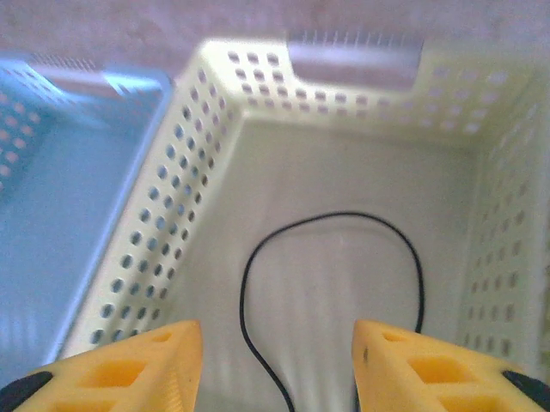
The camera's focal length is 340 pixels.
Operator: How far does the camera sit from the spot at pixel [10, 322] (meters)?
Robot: Close to 0.288 m.
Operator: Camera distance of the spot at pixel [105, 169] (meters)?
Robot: The depth is 0.315 m.
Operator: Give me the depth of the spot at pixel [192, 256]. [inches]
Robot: The spot at pixel [192, 256] sits about 10.4 in away.
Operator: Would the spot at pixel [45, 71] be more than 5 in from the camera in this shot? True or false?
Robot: true
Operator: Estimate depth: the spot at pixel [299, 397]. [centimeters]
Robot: Close to 21.7 cm.
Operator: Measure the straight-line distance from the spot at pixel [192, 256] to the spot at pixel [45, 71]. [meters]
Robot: Roughly 0.188 m.
